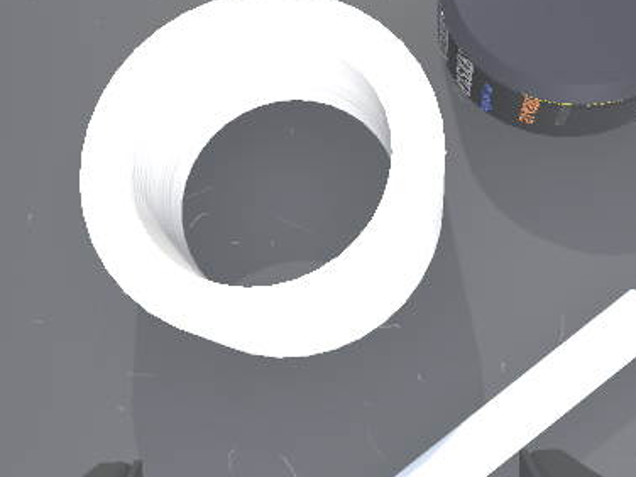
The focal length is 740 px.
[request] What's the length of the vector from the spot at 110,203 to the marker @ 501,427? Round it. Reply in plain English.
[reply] 13 centimetres
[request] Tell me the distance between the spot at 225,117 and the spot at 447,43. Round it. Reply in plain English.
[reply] Roughly 8 centimetres in a straight line.
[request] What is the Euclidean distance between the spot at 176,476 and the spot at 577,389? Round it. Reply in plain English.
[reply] Approximately 12 centimetres.
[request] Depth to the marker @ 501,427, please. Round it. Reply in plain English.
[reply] The marker @ 501,427 sits about 21 centimetres away.
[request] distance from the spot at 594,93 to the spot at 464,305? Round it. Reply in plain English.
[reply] It's about 8 centimetres.
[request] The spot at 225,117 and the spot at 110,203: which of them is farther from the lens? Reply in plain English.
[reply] the spot at 225,117
